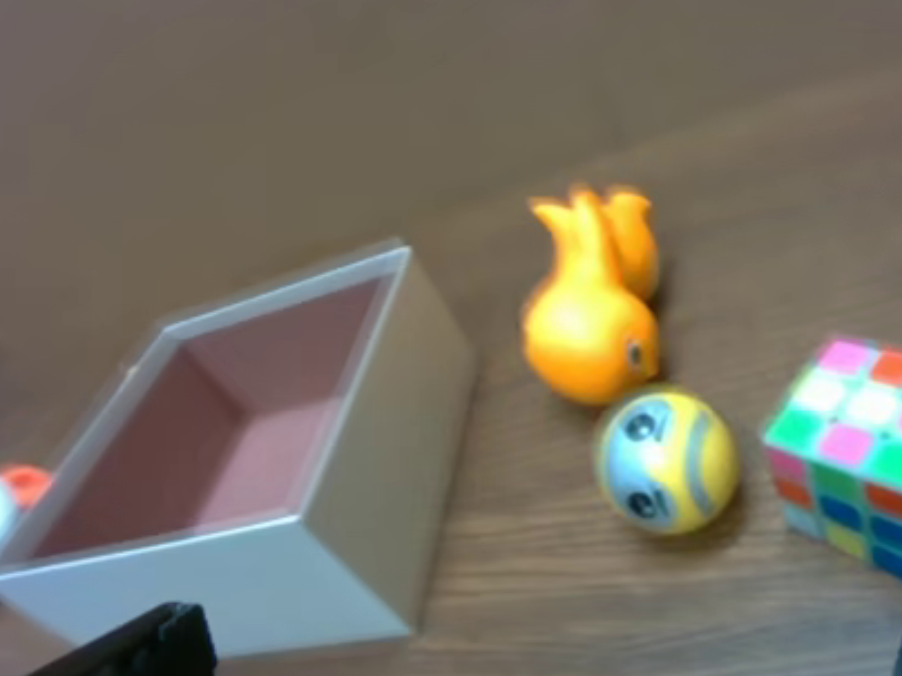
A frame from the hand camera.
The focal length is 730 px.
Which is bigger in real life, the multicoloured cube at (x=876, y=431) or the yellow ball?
the multicoloured cube
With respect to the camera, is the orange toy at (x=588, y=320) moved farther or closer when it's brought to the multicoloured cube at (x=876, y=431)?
closer
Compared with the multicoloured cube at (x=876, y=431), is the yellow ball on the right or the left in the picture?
left
